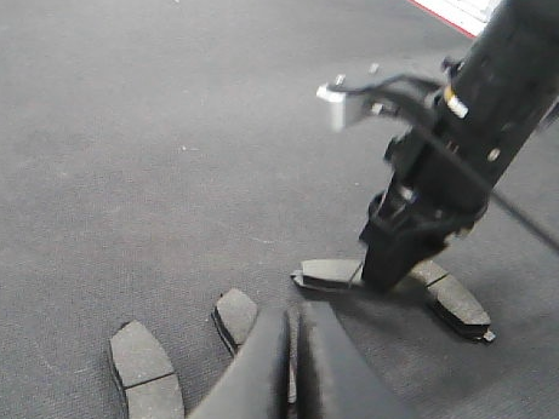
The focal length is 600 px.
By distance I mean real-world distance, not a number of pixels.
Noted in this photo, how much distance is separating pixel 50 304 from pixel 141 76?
0.366 meters

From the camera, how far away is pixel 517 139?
0.357m

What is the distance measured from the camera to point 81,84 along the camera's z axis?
2.235 feet

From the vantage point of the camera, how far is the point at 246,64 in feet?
2.595

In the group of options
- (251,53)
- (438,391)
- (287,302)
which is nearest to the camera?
(438,391)

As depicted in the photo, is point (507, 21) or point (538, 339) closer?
point (507, 21)

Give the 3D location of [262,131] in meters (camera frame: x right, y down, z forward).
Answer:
(-0.019, -0.087, 0.664)

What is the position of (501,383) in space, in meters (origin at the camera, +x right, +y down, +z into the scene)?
(0.162, 0.127, 0.439)

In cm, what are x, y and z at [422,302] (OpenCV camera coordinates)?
(11.7, 7.6, 48.7)

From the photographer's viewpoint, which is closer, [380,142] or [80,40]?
[380,142]

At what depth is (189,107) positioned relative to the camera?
2.233ft

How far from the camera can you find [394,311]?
476 mm

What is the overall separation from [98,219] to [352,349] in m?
0.438

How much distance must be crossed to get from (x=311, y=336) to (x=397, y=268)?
0.340 m

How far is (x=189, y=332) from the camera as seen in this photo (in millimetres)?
430

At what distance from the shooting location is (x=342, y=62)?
2.787ft

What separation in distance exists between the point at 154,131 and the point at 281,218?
0.179 metres

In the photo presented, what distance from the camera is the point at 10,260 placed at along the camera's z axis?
0.458 metres

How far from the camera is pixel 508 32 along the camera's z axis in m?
0.323

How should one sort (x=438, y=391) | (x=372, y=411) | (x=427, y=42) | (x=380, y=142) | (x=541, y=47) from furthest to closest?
1. (x=427, y=42)
2. (x=380, y=142)
3. (x=438, y=391)
4. (x=541, y=47)
5. (x=372, y=411)

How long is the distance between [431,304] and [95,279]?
0.862 feet

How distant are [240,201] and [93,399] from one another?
23.1 centimetres

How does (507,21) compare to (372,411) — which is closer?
(372,411)
